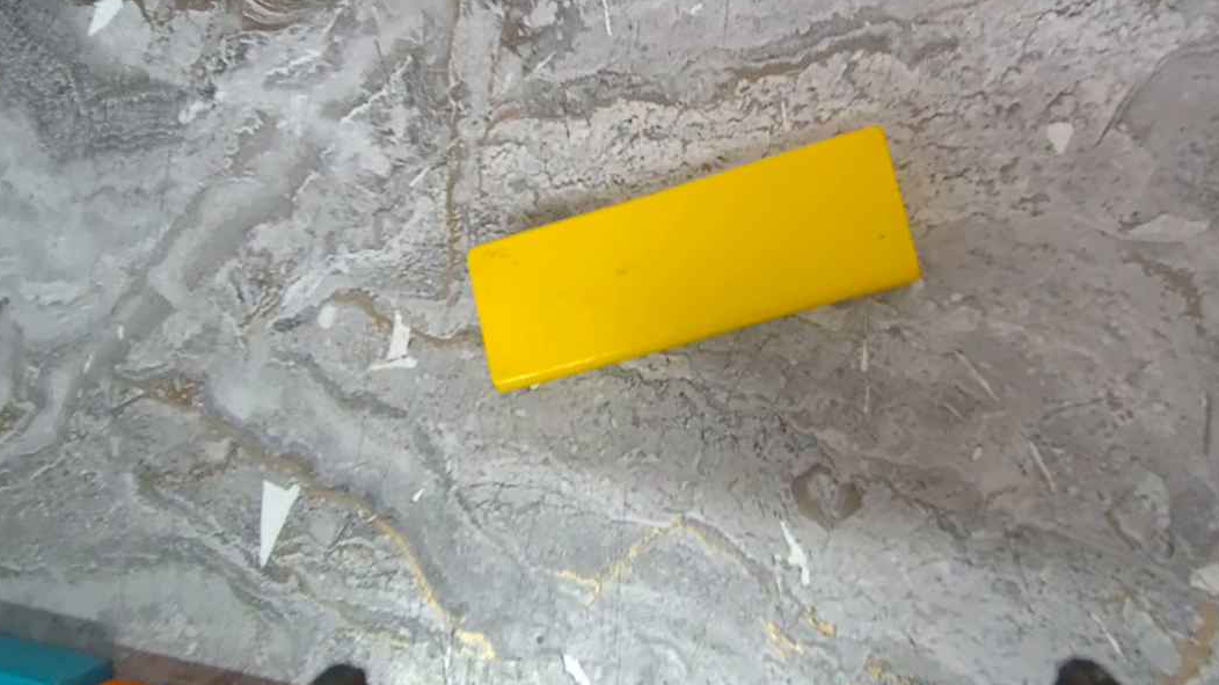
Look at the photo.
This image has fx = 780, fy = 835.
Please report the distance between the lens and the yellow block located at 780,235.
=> 16 cm.
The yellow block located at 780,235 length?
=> 9 cm.
